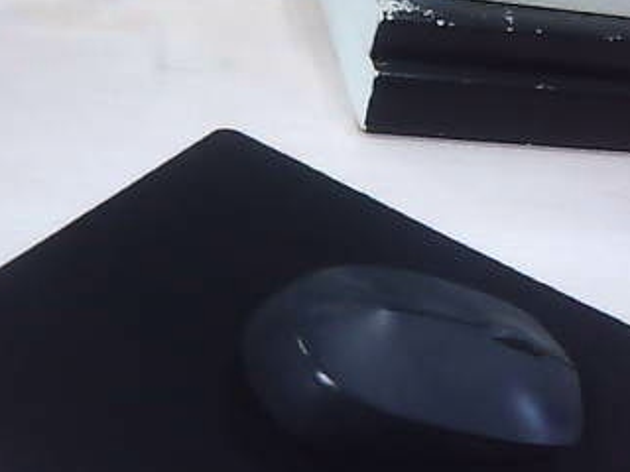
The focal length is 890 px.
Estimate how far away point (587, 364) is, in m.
0.292
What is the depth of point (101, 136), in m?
0.348
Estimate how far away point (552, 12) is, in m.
0.386
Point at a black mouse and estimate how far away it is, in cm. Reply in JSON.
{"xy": [380, 360], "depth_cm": 23.2}
